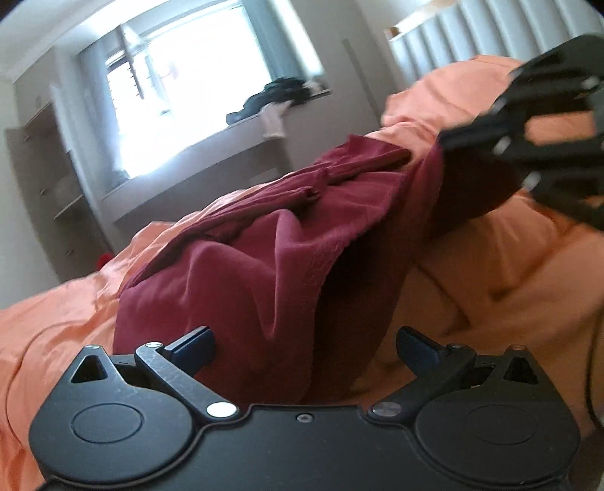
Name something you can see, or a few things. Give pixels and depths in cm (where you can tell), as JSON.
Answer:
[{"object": "orange bedcover", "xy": [509, 272], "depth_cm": 22.2}, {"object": "dark red garment", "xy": [264, 264]}]

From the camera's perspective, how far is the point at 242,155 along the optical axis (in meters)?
2.30

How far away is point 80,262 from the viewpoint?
1.81 m

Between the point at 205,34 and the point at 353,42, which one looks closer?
the point at 353,42

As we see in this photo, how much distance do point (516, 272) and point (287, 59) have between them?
255.5cm

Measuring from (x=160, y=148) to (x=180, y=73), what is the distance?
33.05 inches

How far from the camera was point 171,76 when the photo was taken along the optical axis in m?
2.16

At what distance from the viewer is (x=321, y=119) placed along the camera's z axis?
1.85 m

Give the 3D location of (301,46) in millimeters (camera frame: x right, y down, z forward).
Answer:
(-44, -1708, 1776)

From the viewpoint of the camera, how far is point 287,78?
1.81 m

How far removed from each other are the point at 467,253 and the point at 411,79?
1.58 meters

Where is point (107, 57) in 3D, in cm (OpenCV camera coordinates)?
(-188.3, -192.9, 163.4)

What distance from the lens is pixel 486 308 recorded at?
21.3cm

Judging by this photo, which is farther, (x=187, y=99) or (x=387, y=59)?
(x=187, y=99)

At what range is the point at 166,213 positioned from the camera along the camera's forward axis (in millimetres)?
2276

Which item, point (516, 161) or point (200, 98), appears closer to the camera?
point (516, 161)

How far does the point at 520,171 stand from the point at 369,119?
210.9 cm

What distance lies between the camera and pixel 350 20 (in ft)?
5.26
